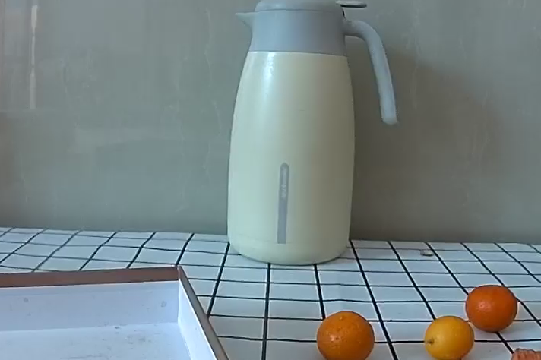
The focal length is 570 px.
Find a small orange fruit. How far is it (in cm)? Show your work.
Pixel: (346, 334)
Edge pixels: (317, 338), (374, 338)
Span in pixels = 374 - 317 = 57 px
Physical span ≈ 4.0 cm
Distance from the camera = focal length * physical span / span in pixels = 570 * 4.0 / 57 = 40.0 cm
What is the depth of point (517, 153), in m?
0.71
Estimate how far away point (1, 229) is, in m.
0.65
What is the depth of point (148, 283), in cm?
41.9
